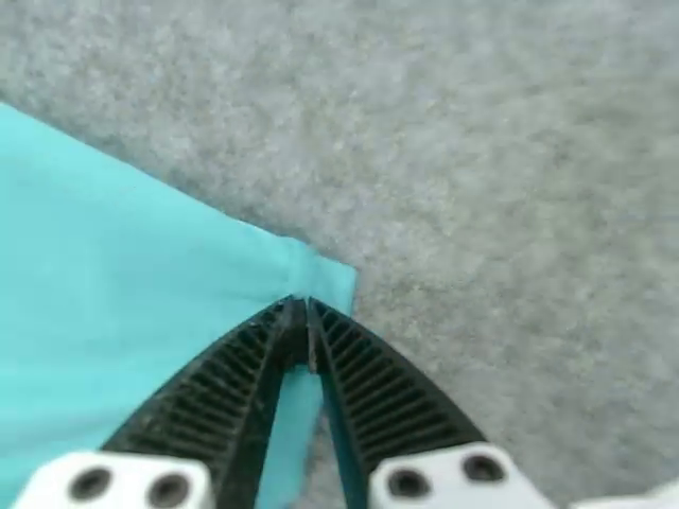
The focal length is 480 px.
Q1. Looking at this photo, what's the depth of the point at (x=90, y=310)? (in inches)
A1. around 4.9 in

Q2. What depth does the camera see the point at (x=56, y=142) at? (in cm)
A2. around 11.8 cm

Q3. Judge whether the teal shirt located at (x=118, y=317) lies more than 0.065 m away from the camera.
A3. yep

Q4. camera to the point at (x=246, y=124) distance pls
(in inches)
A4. around 5.0 in

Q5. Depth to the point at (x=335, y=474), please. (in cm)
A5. around 14.4 cm

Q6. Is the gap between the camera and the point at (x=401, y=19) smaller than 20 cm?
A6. yep

